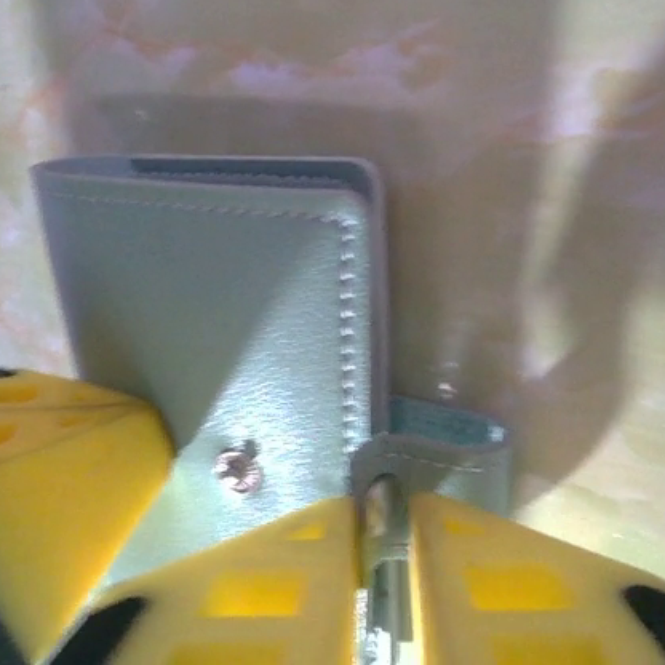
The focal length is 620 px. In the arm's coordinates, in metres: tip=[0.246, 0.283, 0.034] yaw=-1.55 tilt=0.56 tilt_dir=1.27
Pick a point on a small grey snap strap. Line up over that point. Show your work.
Small grey snap strap: at (442, 449)
Going straight down, the gripper lands at: (385, 526)
Gap right in the image ≈ 0.005 m
Gap up in the image ≈ 0.010 m
Image right, in the arm's axes = (cos(yaw), sin(yaw)) = (cos(-1.55), sin(-1.55)) = (0.021, -1.000)
Image up, in the arm's axes = (-sin(yaw), cos(yaw)) = (1.000, 0.021)
Move = gap right × image right + gap up × image up = 0.005 × (0.021, -1.000) + 0.010 × (1.000, 0.021) = (0.010, -0.005) m
Goal = tip + move = (0.246, 0.283) + (0.010, -0.005) = (0.256, 0.278) m
Length of the move = √(0.010² + (-0.005)²) = 0.011 m
Lined up to begin with (within 0.02 m)? 0.011 < 0.02, so yes
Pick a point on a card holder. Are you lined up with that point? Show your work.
Card holder: at (210, 282)
Going straight down, the gripper lands at: (385, 526)
Gap right in the image ≈ -0.034 m
Gap up in the image ≈ 0.034 m
Image right, in the arm's axes = (cos(yaw), sin(yaw)) = (cos(-1.55), sin(-1.55)) = (0.021, -1.000)
Image up, in the arm's axes = (-sin(yaw), cos(yaw)) = (1.000, 0.021)
Move = gap right × image right + gap up × image up = -0.034 × (0.021, -1.000) + 0.034 × (1.000, 0.021) = (0.033, 0.035) m
Goal = tip + move = (0.246, 0.283) + (0.033, 0.035) = (0.279, 0.318) m
Length of the move = √(0.033² + 0.035²) = 0.048 m
Lined up (within 0.02 m)? 0.048 ≥ 0.02, so no
